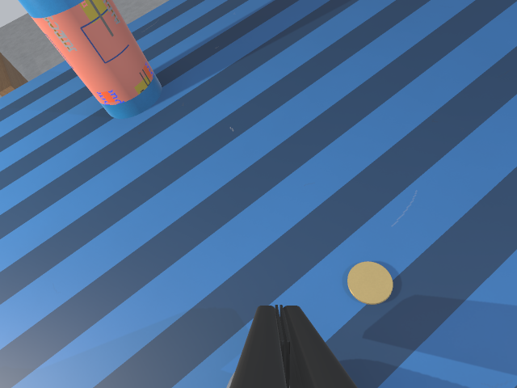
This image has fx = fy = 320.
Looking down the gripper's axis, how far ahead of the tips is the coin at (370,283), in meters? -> 0.020 m
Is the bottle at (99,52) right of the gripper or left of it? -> left
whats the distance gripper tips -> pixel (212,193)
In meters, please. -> 0.098 m
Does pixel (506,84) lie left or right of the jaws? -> right
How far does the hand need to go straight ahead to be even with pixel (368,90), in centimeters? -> 10.1 cm
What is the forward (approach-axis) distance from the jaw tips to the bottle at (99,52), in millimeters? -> 111 mm
